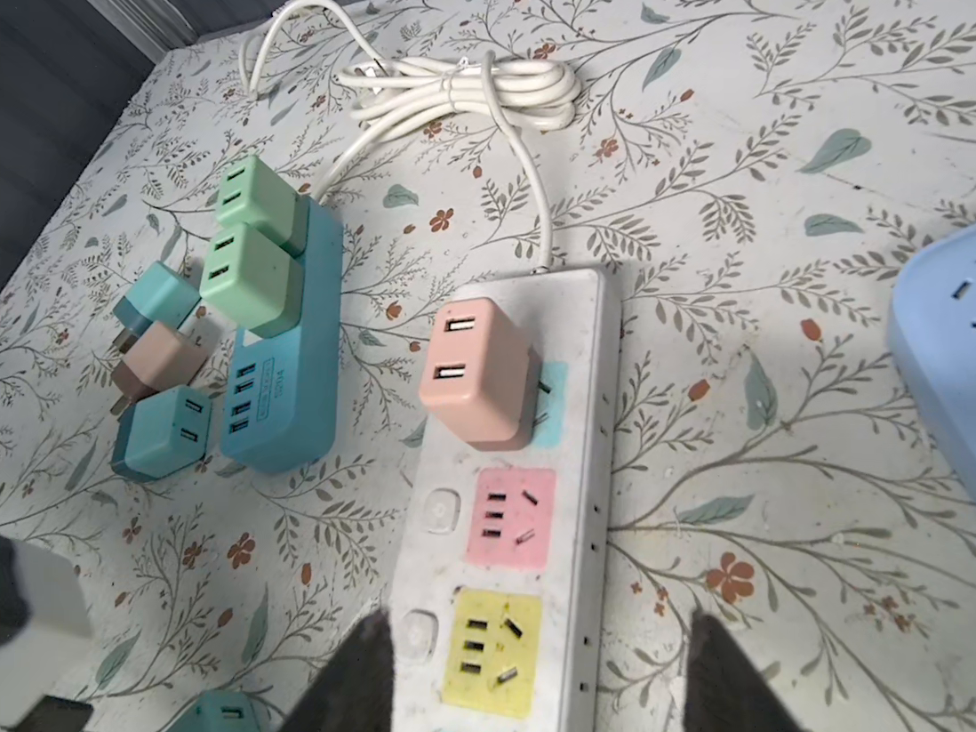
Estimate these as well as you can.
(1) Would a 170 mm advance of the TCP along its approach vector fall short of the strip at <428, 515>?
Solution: no
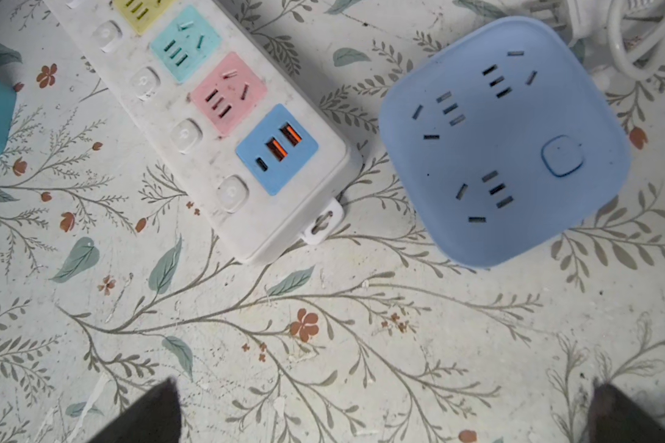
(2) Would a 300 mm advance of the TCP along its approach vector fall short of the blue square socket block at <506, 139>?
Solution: no
